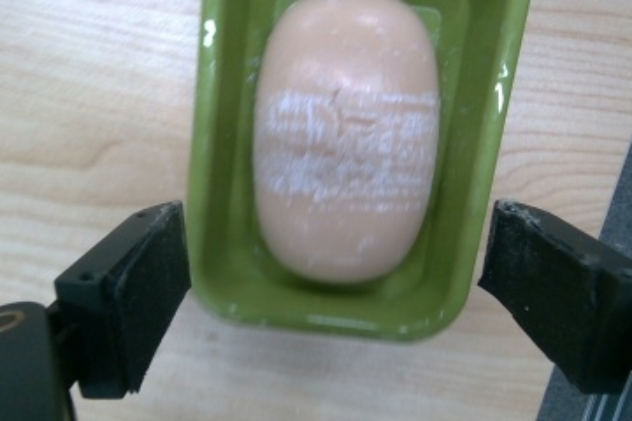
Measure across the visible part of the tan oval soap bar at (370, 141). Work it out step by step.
True span ≈ 5.4 cm
Edge pixels: (255, 141), (436, 141)
Apparent span = 436 − 255 = 181 px
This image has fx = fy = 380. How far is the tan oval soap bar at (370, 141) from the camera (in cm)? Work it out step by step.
Depth = focal length × true span ÷ apparent span = 380 × 5.4 ÷ 181 = 11.3 cm
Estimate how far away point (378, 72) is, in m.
0.11
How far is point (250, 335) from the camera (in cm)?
16.3
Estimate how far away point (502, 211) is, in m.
0.10
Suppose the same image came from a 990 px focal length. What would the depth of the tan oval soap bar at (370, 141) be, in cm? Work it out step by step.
Depth = focal length × true span ÷ apparent span = 990 × 5.4 ÷ 181 = 29.5 cm
